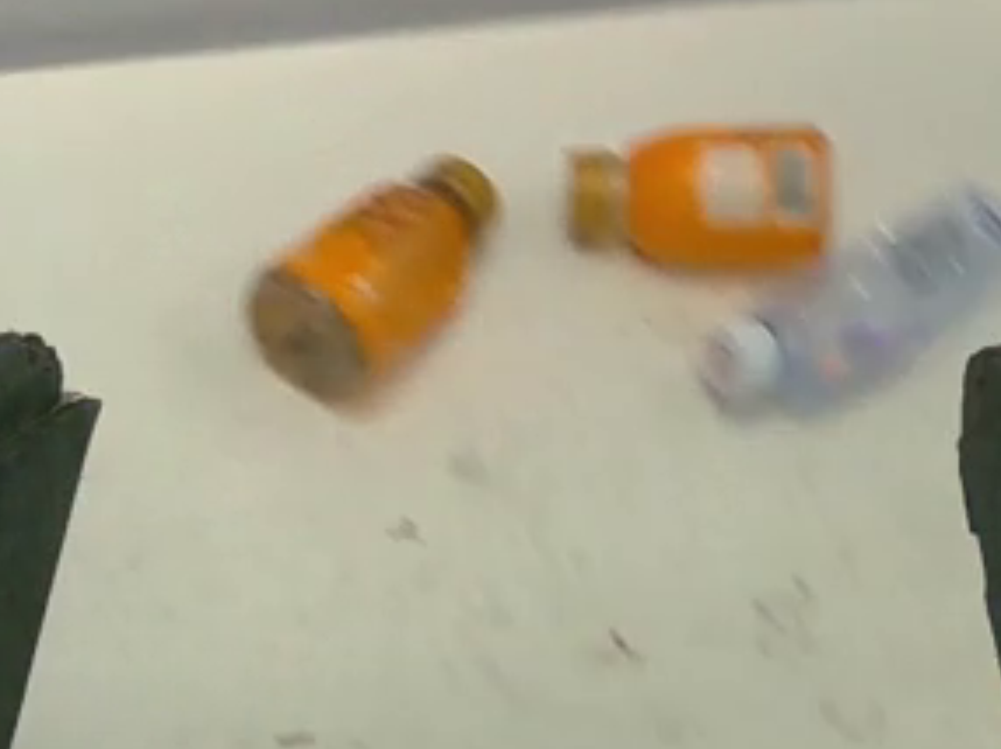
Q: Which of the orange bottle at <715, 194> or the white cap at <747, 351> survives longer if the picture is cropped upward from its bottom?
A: the orange bottle
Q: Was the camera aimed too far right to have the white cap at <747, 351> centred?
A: no
